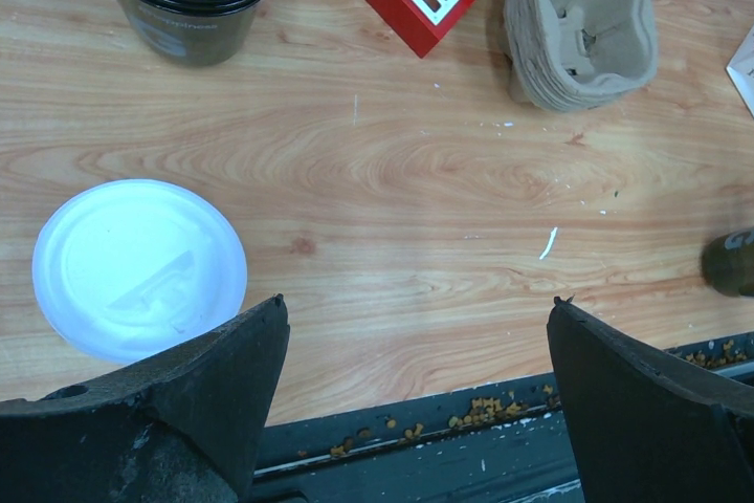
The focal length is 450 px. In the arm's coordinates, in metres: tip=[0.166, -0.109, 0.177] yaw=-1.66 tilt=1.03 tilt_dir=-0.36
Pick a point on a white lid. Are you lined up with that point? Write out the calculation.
White lid: pixel (140, 264)
Going straight down, the gripper lands at: (314, 298)
Error right in the image ~ -0.097 m
Error up in the image ~ 0.017 m
Image right, in the arm's axes = (cos(yaw), sin(yaw)) = (cos(-1.66), sin(-1.66)) = (-0.089, -0.996)
Image up, in the arm's axes = (-sin(yaw), cos(yaw)) = (0.996, -0.089)
Move = error right * image right + error up * image up = -0.097 * (-0.089, -0.996) + 0.017 * (0.996, -0.089) = (0.026, 0.095) m
Goal = tip + move = (0.166, -0.109) + (0.026, 0.095) = (0.192, -0.014) m
Distance to move = sqrt(0.026**2 + 0.095**2) = 0.098 m
Lined up (within 0.02 m)? 0.098 >= 0.02, so no
